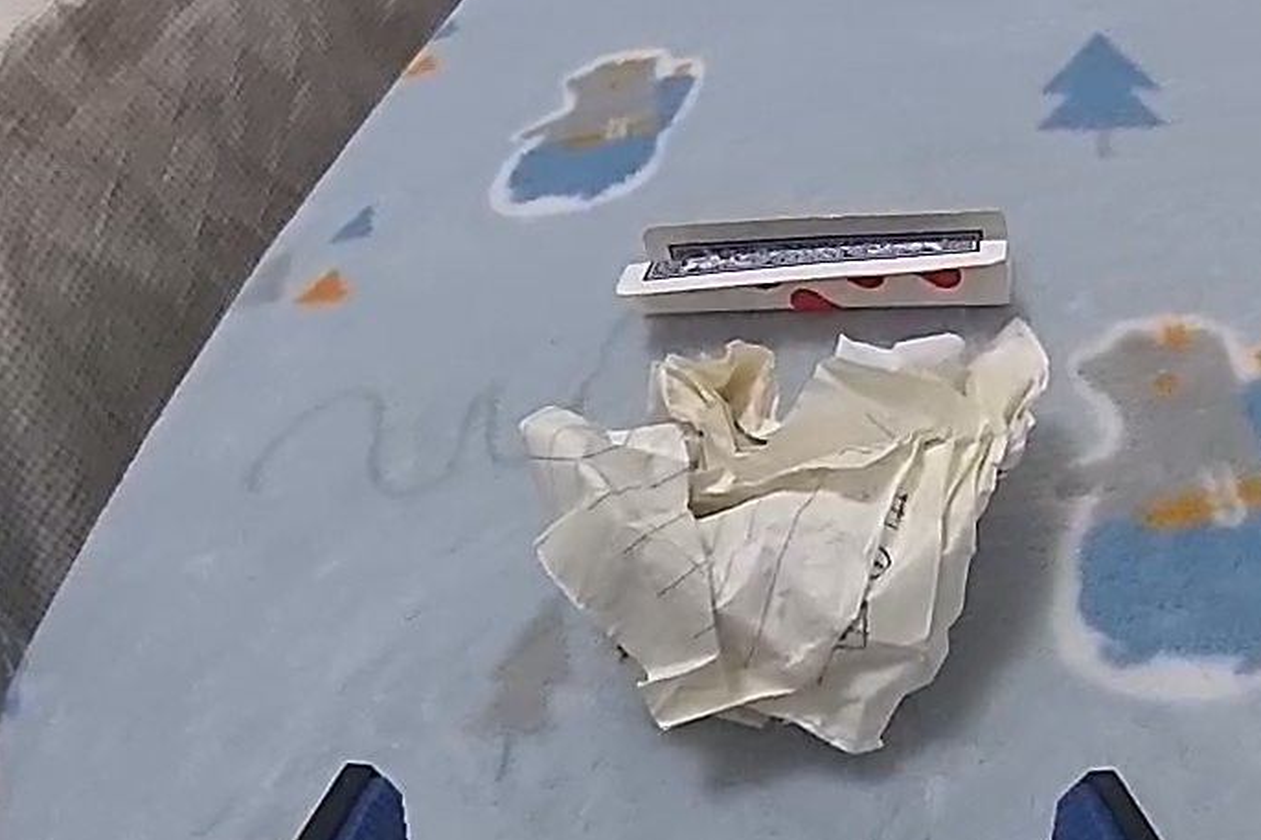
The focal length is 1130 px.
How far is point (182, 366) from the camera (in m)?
0.609
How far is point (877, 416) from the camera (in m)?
0.182
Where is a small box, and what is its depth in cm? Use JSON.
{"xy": [897, 256], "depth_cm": 23.6}
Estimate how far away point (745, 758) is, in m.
0.186
